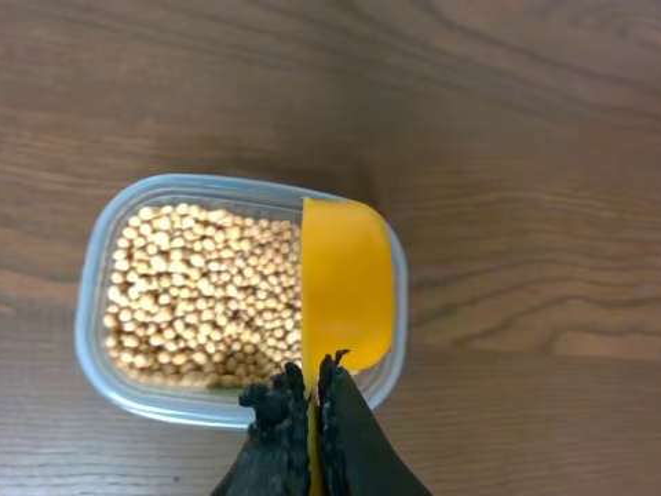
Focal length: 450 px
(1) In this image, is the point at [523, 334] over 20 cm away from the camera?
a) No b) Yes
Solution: b
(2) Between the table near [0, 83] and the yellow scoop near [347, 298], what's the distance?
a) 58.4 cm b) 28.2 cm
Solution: b
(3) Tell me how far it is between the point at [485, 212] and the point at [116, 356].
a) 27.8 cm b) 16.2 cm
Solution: a
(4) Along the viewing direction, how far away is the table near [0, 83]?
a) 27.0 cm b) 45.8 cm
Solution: a
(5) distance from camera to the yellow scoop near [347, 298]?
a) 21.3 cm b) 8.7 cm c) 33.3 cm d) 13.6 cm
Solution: d
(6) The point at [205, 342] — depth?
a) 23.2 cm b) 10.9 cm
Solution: a
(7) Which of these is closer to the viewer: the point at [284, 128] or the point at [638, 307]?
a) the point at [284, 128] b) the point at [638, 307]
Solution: a
